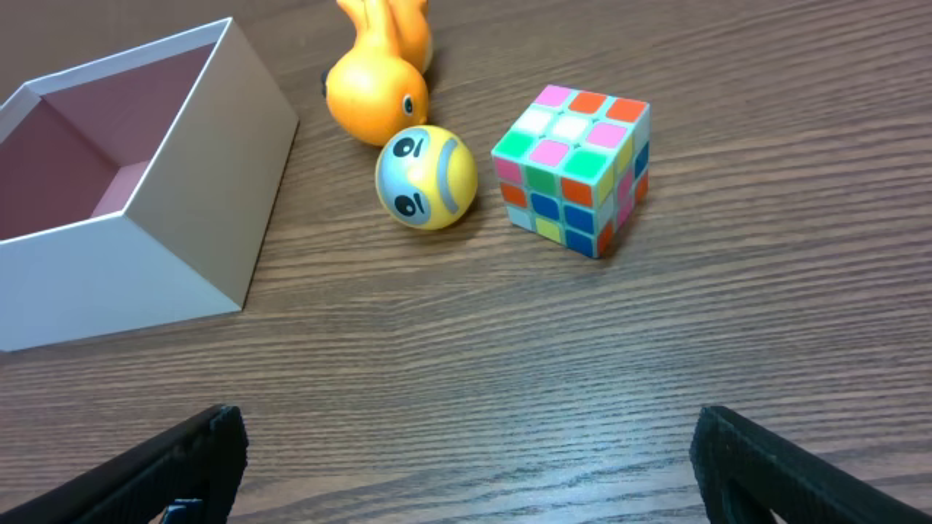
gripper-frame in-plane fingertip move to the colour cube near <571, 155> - Right: 48 mm, up: 26 mm
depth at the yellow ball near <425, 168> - 242 mm
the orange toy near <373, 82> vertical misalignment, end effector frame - Up: 49 mm
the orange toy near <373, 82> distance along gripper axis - 250 mm
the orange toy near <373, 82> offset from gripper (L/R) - Left: 58 mm
